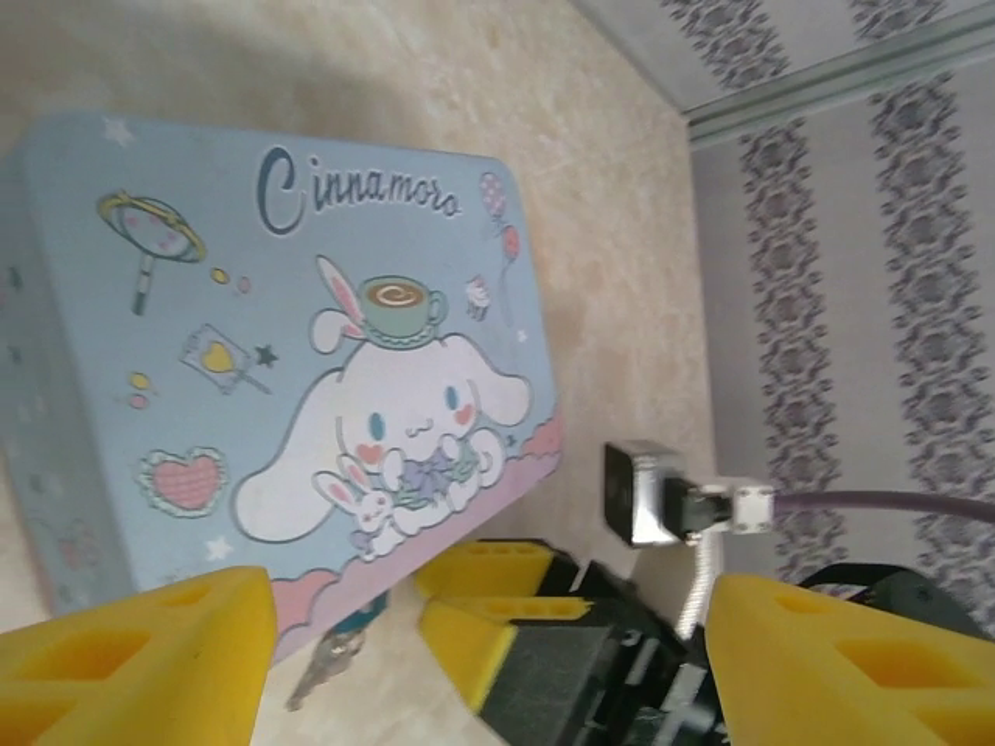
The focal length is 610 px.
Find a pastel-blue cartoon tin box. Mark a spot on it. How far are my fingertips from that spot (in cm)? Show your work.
Where the fingertips would meet: at (492, 601), depth: about 9.4 cm
Pastel-blue cartoon tin box: at (274, 361), depth: about 15.2 cm
Ahead = object depth - fingertip depth = 15.2 - 9.4 = 5.8 cm
Right of the fingertips: about -5.4 cm
Down from the fingertips: about -3.8 cm
Distance = sqrt(ahead^2 + right^2 + down^2) = sqrt(5.8^2 + (-5.4)^2 + (-3.8)^2) = 8.8 cm
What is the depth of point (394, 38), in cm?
30.9
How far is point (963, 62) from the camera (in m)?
0.59
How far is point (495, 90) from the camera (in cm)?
37.9
